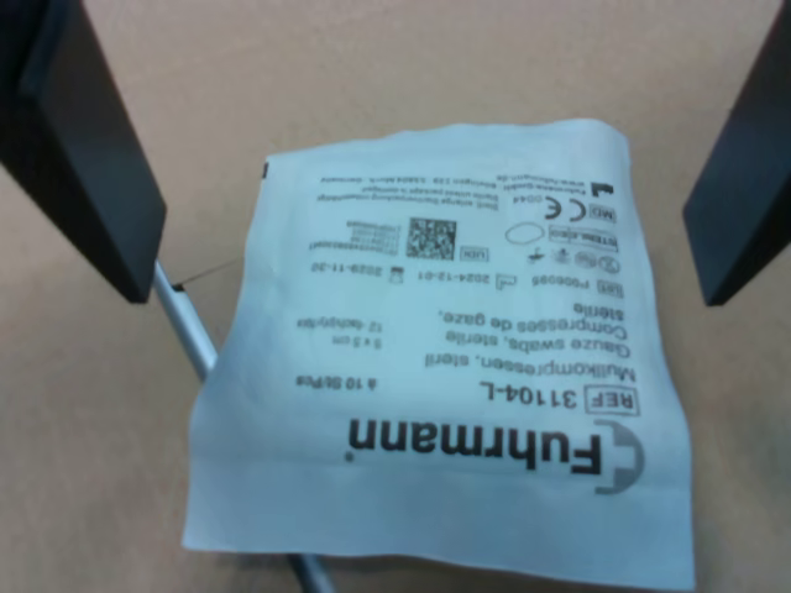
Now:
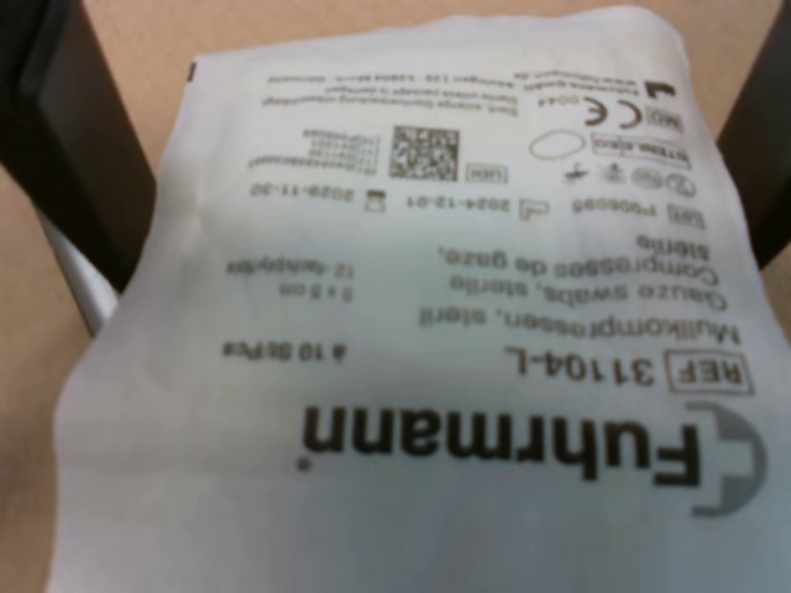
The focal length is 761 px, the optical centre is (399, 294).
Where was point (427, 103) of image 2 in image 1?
[433, 200]
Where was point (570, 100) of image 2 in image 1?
[536, 199]
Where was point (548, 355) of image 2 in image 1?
[508, 387]
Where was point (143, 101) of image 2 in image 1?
[215, 166]
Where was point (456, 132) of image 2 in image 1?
[454, 223]
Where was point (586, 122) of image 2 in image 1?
[546, 216]
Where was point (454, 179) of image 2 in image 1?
[451, 259]
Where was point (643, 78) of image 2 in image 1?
[590, 180]
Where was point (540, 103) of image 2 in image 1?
[514, 200]
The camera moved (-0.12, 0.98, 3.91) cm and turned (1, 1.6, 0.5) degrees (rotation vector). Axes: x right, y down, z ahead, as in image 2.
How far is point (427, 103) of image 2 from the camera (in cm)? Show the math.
Same point in image 1: (433, 200)
Lens distortion: small
Corrected for the turn = (433, 200) rotated by (-1, -1.6, -0.5) degrees = (411, 213)
Shift in y = 213 - 103 = 110 px
Pixels from centre = 213 - 294 = -81 px
Depth = (focal length × move down - pixels from centre × move ahead) / shift = (761 × 0.98 - (-81) × 3.91) / 110 = (745.78 - (-316.71)) / 110 = 1062.49 / 110 = 9.7 cm
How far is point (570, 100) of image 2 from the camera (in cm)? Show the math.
Same point in image 1: (536, 199)
Lens distortion: small
Corrected for the turn = (536, 199) rotated by (-1, -1.6, -0.5) degrees = (513, 212)
Shift in y = 212 - 100 = 112 px
Pixels from centre = 212 - 294 = -82 px
Depth = (focal length × move down - pixels from centre × move ahead) / shift = (761 × 0.98 - (-82) × 3.91) / 112 = (745.78 - (-320.62)) / 112 = 1066.4 / 112 = 9.5 cm
